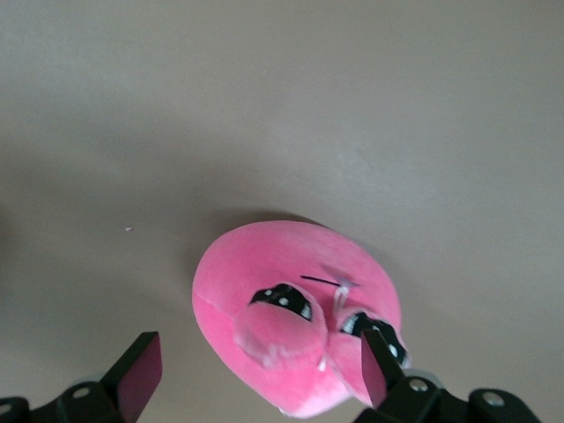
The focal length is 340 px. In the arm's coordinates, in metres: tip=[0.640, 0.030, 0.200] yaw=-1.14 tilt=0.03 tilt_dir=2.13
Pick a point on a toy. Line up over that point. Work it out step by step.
Toy: at (286, 293)
Where the gripper would land: (266, 309)
Error right in the picture ~ 0.011 m
Error up in the picture ~ 0.006 m
Picture right, in the arm's axes = (cos(yaw), sin(yaw)) = (cos(-1.14), sin(-1.14)) = (0.418, -0.909)
Picture up, in the arm's axes = (-sin(yaw), cos(yaw)) = (0.909, 0.418)
Move = error right * picture right + error up * picture up = 0.011 * (0.418, -0.909) + 0.006 * (0.909, 0.418) = (0.010, -0.007) m
New position = tip + move = (0.640, 0.030) + (0.010, -0.007) = (0.650, 0.023) m
Length of the move = sqrt(0.010**2 + (-0.007)**2) = 0.012 m
Lined up already (within 0.02 m)? 0.012 < 0.02, so yes
